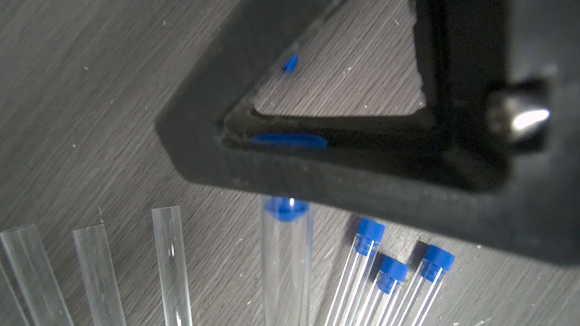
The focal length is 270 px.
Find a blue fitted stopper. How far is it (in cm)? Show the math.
Pixel: (438, 259)
Edge pixels: (429, 280), (443, 250)
Size in pixels = sqrt((443 - 429)**2 + (280 - 250)**2) = 33 px
Actual size ~ 2.0 cm
Distance = focal length * actual size / size in pixels = 270 * 2.0 / 33 = 16.4 cm
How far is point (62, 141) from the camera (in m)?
0.16
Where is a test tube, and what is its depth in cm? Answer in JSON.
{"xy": [23, 245], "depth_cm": 15.9}
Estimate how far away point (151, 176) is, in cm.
16.4
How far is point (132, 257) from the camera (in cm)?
16.3
